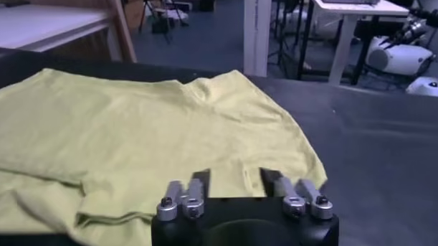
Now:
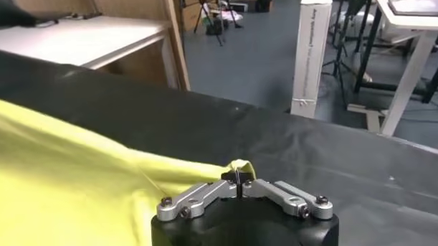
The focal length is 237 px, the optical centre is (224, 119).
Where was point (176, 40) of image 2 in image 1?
[123, 29]
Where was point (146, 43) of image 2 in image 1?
[89, 30]
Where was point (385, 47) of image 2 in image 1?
[318, 41]
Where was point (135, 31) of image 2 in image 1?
[73, 17]
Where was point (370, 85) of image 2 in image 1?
[309, 72]
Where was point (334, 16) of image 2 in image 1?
[274, 14]
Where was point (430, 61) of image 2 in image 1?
[354, 51]
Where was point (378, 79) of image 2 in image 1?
[315, 67]
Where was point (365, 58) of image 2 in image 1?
[303, 49]
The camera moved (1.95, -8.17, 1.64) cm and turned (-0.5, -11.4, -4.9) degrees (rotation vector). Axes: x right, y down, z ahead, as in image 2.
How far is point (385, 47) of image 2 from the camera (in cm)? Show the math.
Match in image 1: (318, 41)
Lens distortion: small
Without the rotation = (318, 41) rotated by (0.5, 11.4, 4.9) degrees = (386, 41)
Disparity in y = 41 − 47 = -6 px, too small to triangulate
Depth ≈ 274.5 cm
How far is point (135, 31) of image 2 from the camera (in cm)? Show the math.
Match in image 1: (73, 17)
Lens distortion: small
Without the rotation = (73, 17) rotated by (0.5, 11.4, 4.9) degrees = (140, 15)
Disparity in y = 15 − 31 = -16 px
Pixels from centre = 15 − 119 = -104 px
Depth = (focal length × move down − pixels from centre × move ahead) / disparity = (237 × (-8.17) − (-104) × 1.64) / (-16) = (-1936.29 − (-170.56)) / (-16) = -1765.73 / (-16) = 110.4 cm
